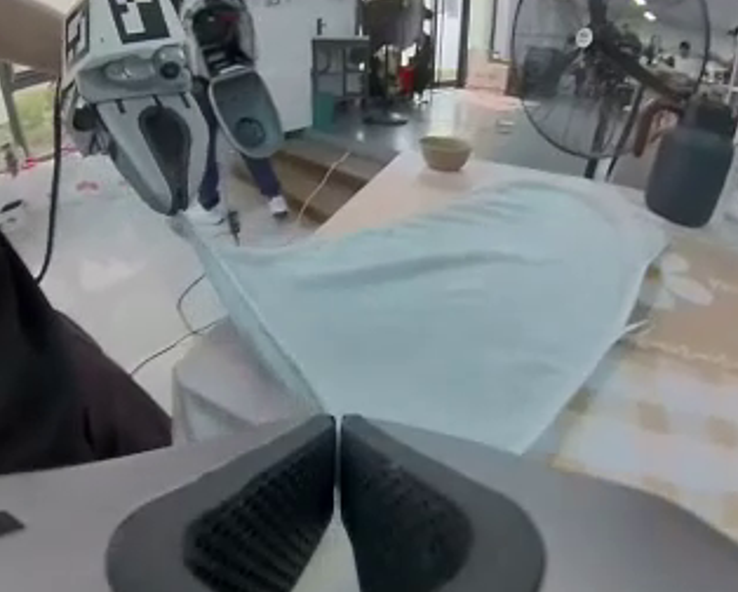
[request] Guess how far the spot at pixel 407,24 is from the lens. No need to be exact.
[reply] 3156mm.
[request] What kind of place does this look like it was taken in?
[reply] An indoor workshop or lab
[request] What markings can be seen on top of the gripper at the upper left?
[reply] It has black and white square markers, like printed tags.
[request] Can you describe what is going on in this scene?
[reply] A light blue cloth is stretched out over a table, with one corner held up by a gripper at the upper left. A bowl and a dark container with a handle are also on the table, and a large fan stands behind it. In the background there is a shiny floor and a person's legs.
[request] Depth check: is the towel seen at 452,285 in front of the spot at pixel 85,231 from the camera's point of view? Write 1 for yes and 0 for no.
[reply] 1
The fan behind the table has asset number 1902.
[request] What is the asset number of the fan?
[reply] 1902
[request] Please report the distance between the lens and the spot at pixel 27,233. No need to be exact.
[reply] 1800mm.
[request] From the towel seen at 452,285, how far is the spot at pixel 69,287? No need to be exact.
[reply] 2130mm.
